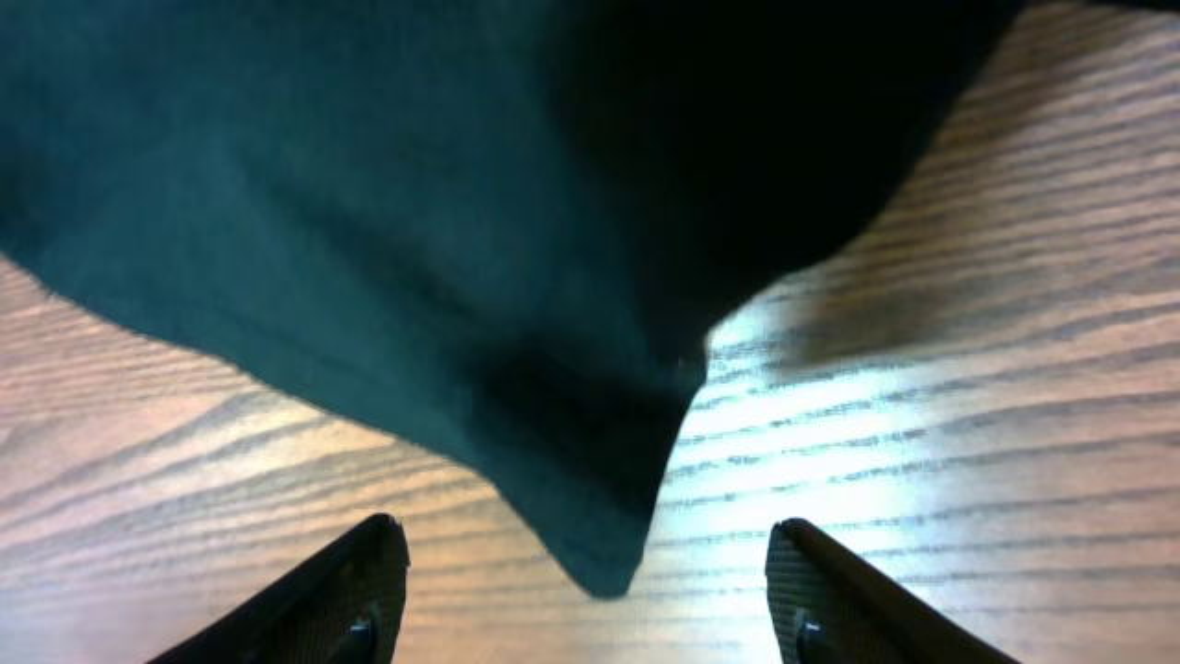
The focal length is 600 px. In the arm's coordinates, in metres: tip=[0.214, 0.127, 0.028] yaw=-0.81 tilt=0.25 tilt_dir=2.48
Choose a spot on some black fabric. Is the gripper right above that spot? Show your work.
Black fabric: at (439, 203)
Going straight down, the gripper lands at: (629, 411)
Error right in the image: about -0.040 m
Error up in the image: about 0.042 m
Image right, in the arm's axes = (cos(yaw), sin(yaw)) = (cos(-0.81), sin(-0.81)) = (0.689, -0.724)
Image up, in the arm's axes = (-sin(yaw), cos(yaw)) = (0.724, 0.689)
Move = error right * image right + error up * image up = -0.040 * (0.689, -0.724) + 0.042 * (0.724, 0.689) = (0.003, 0.058) m
New position = tip + move = (0.214, 0.127) + (0.003, 0.058) = (0.217, 0.185) m
Length of the move = sqrt(0.003^2 + 0.058^2) = 0.058 m
Lined up (within 0.02 m)? 0.058 >= 0.02, so no
